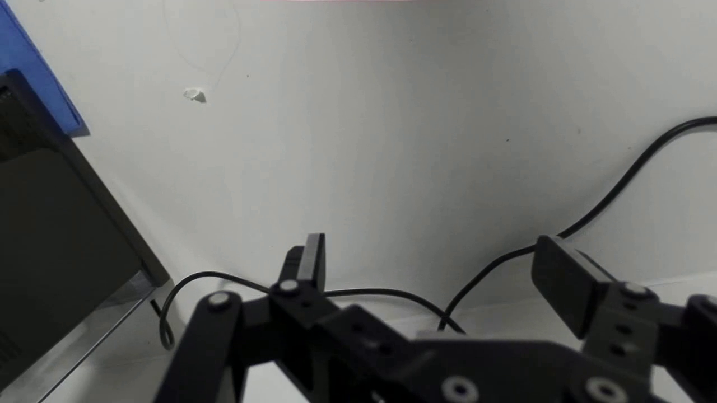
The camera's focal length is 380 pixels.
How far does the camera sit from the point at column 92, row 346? About 47.0 centimeters.
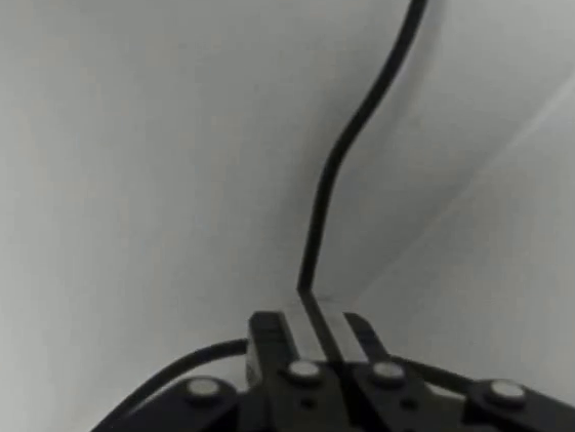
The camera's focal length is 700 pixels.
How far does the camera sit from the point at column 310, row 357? About 13.5 centimeters.
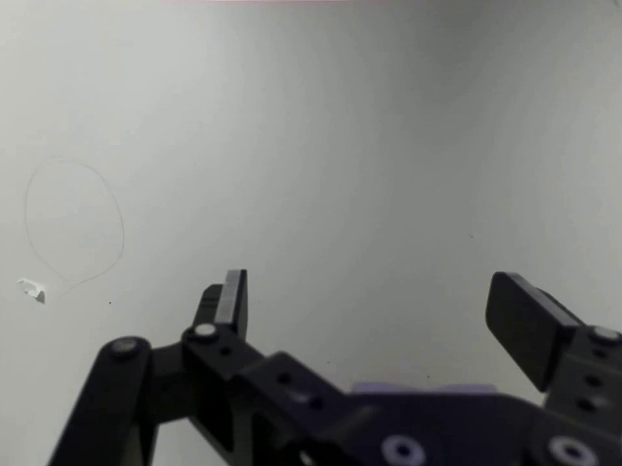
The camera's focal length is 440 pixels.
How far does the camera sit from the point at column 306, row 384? About 8.8 centimeters.
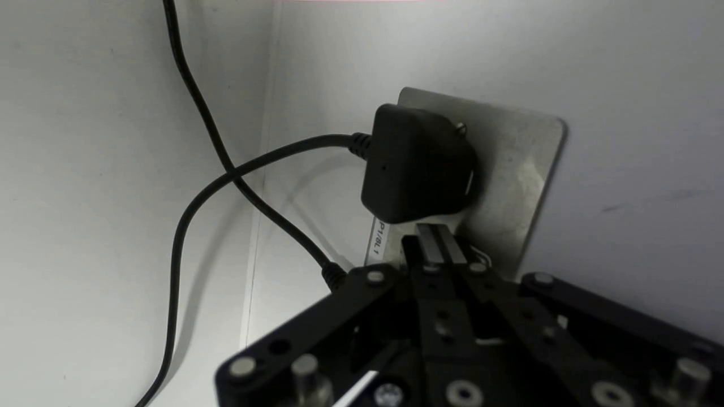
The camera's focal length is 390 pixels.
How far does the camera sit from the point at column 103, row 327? About 31.8 centimeters.
